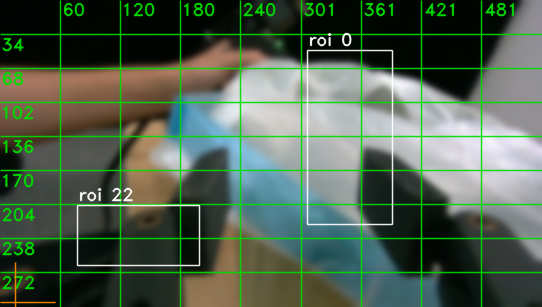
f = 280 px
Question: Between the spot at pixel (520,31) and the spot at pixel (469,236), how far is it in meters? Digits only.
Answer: 1.97

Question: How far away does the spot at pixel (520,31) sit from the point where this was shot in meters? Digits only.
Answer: 1.43

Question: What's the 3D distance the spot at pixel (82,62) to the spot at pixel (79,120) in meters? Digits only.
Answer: 0.92

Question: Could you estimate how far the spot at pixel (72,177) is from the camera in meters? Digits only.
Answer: 1.20

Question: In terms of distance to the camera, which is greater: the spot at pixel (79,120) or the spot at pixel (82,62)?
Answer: spot at pixel (82,62)

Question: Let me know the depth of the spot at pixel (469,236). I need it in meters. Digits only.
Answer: 0.06

